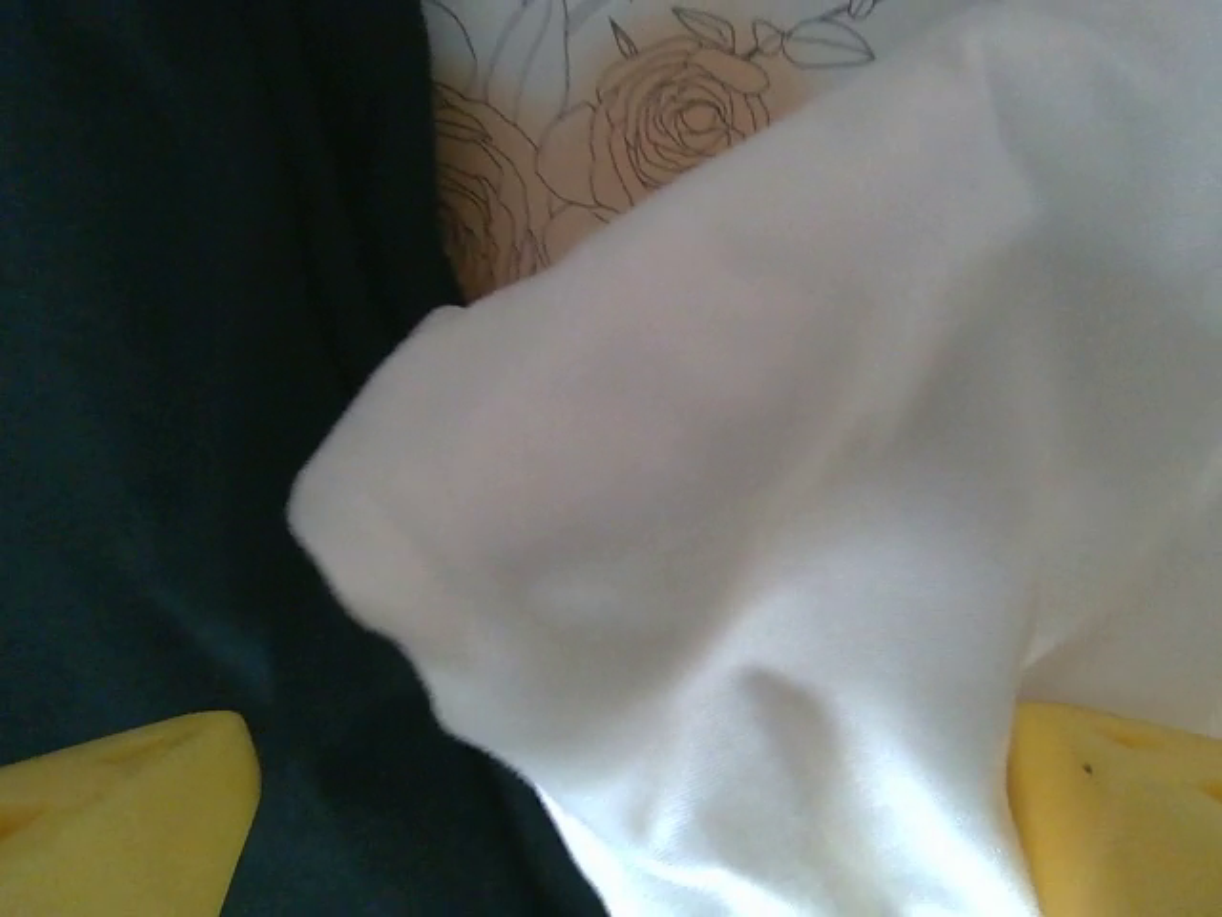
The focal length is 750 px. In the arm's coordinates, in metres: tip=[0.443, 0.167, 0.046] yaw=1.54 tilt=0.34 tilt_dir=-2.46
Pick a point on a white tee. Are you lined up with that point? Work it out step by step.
White tee: at (764, 480)
Where the gripper would land: (626, 740)
Error right in the picture ≈ 0.015 m
Error up in the picture ≈ 0.031 m
Picture right, in the arm's axes = (cos(yaw), sin(yaw)) = (cos(1.54), sin(1.54)) = (0.031, 1.000)
Picture up, in the arm's axes = (-sin(yaw), cos(yaw)) = (-1.000, 0.031)
Move = error right · picture right + error up · picture up = 0.015 · (0.031, 1.000) + 0.031 · (-1.000, 0.031) = (-0.031, 0.016) m
New position = tip + move = (0.443, 0.167) + (-0.031, 0.016) = (0.412, 0.183) m
Length of the move = √((-0.031)² + 0.016²) = 0.035 m
Lined up (within 0.02 m)? 0.035 ≥ 0.02, so no
